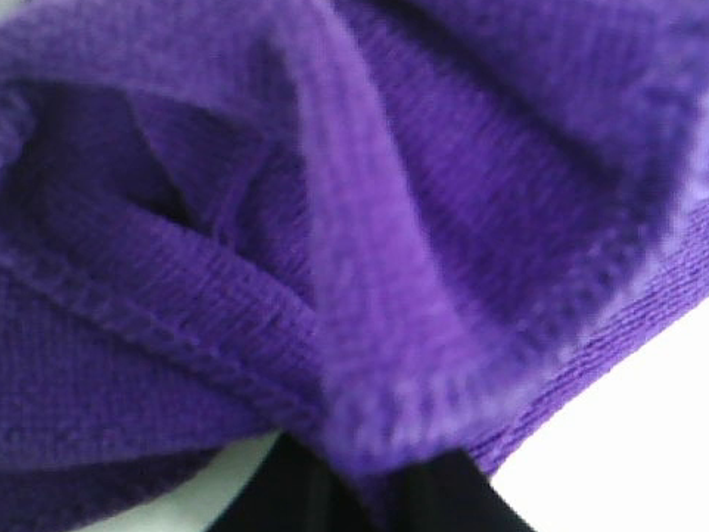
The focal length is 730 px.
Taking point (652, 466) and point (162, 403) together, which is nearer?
point (162, 403)

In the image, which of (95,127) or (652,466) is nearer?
(95,127)

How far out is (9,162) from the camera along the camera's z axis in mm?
79

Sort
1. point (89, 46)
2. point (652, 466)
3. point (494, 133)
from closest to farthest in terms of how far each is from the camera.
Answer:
point (89, 46) < point (494, 133) < point (652, 466)

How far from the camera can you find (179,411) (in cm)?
9.0

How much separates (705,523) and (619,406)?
45 millimetres

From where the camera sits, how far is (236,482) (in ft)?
0.352

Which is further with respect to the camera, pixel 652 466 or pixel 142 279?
pixel 652 466

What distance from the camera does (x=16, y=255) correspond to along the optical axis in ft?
0.262

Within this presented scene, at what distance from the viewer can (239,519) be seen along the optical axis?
0.266ft

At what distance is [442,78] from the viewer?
0.101 m

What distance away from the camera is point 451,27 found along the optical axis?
0.323 feet

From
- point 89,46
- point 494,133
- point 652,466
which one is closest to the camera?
point 89,46

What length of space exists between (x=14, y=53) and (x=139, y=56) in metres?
0.013

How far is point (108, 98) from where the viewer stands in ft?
0.278

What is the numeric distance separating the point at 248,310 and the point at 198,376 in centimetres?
1.0

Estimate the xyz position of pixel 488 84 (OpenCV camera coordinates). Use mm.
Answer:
(19, -26, 102)

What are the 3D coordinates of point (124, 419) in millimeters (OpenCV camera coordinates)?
(-27, 18, 86)

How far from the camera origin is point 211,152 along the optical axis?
91mm

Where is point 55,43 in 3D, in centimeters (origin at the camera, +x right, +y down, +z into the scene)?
(-3.2, -2.4, 7.8)

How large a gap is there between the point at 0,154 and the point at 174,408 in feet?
0.116

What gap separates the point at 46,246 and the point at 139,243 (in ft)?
0.033

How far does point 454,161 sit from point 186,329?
4.4 centimetres
